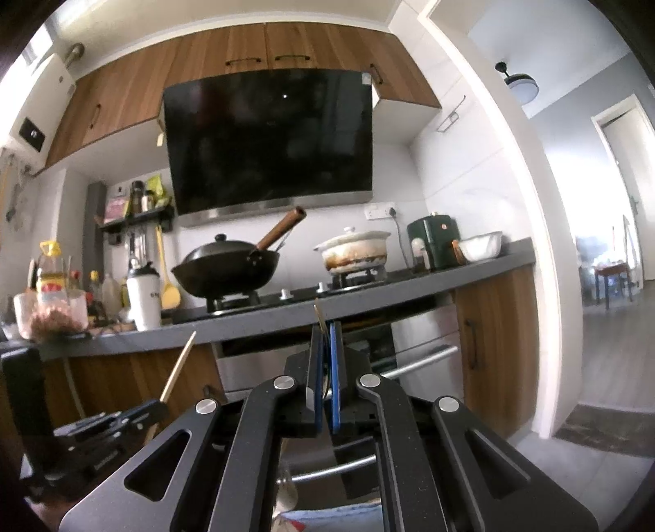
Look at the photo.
<question>From where this photo was taken, how far away is the spot at pixel (459, 393) (cm)? Leave out the unit.</question>
<answer>57.6</answer>
<question>From the camera's point of view, is the spot at pixel (250, 269) or the spot at pixel (350, 74) farther away?</question>
<answer>spot at pixel (350, 74)</answer>
<question>Which sits further from the lens, the spot at pixel (313, 264) or the spot at pixel (493, 269)?</question>
<answer>spot at pixel (313, 264)</answer>
<question>Let me know the depth of the spot at pixel (335, 337). In cm, please. Leave out the unit.</question>
<answer>10.9</answer>
